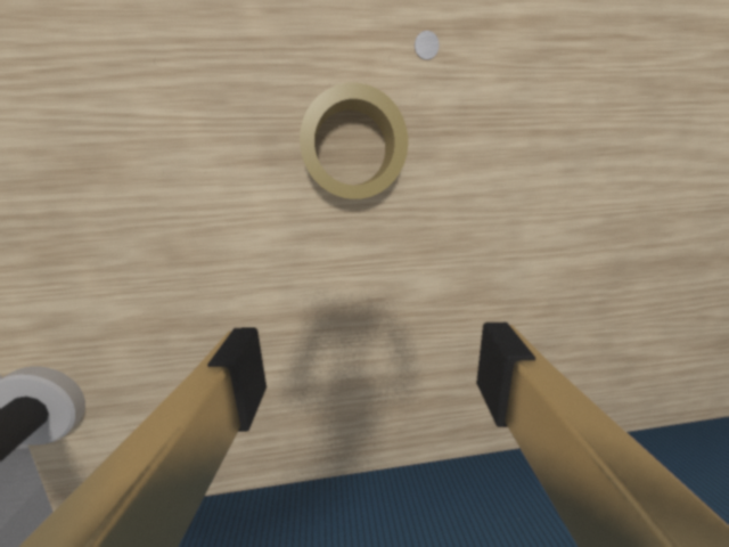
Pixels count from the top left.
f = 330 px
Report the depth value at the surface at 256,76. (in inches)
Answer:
13.0 inches
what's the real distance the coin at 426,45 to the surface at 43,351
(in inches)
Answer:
20.8 inches
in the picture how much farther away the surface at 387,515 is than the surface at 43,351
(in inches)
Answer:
4.7 inches
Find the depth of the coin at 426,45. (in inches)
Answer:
13.4 inches
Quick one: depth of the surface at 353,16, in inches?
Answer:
12.9 inches
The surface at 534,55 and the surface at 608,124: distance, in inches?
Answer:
4.8 inches
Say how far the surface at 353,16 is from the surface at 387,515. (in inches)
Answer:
24.9 inches
